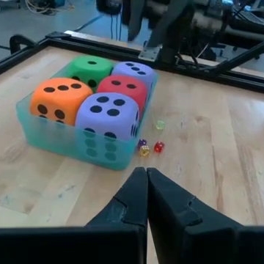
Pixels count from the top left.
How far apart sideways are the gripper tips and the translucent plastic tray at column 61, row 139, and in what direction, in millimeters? Left 102 millimeters
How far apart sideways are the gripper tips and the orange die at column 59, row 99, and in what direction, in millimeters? Left 104 millimeters
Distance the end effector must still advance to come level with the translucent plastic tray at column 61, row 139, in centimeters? 23 centimeters
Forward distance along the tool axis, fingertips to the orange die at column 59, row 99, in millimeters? 244 millimeters
